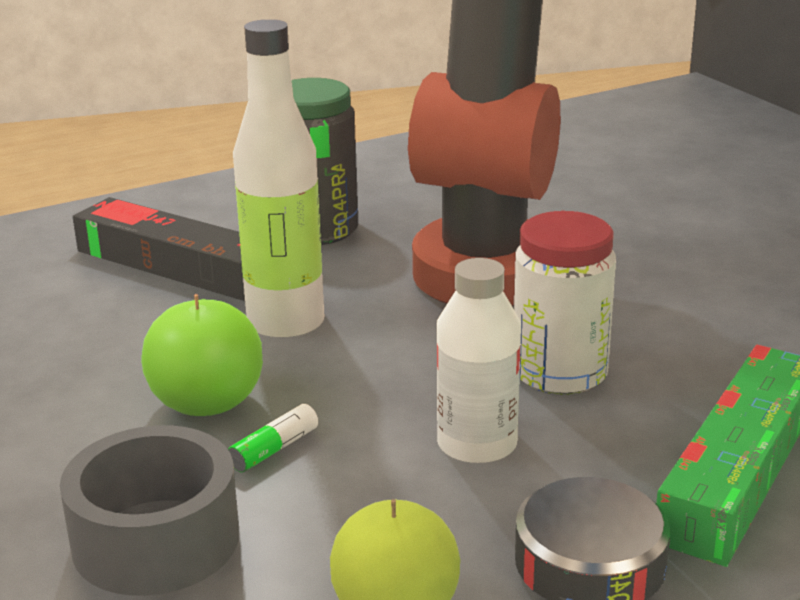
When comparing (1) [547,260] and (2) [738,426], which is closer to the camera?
(2) [738,426]

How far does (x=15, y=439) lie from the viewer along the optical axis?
0.850 metres

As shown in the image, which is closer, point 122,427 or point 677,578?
point 677,578

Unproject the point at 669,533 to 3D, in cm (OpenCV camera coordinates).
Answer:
(14.8, 12.9, 70.3)

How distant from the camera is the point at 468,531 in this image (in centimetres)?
75.7

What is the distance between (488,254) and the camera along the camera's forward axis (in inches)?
39.24

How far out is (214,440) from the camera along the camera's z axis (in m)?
0.760

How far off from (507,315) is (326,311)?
248mm

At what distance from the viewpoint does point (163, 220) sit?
1071 millimetres

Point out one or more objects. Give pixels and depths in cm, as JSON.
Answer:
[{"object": "bottle", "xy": [478, 366], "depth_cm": 78.3}]

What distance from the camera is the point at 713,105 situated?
4.583 feet

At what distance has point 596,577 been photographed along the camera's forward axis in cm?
67.5

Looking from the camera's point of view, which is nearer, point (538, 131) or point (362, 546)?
point (362, 546)

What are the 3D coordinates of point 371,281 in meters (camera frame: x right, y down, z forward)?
(-0.023, -0.015, 1.042)

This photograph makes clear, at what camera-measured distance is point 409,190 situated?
120.5 cm

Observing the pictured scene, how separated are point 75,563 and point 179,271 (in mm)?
357

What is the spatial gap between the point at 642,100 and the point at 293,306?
62.1 centimetres

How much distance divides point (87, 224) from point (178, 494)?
36.8 centimetres
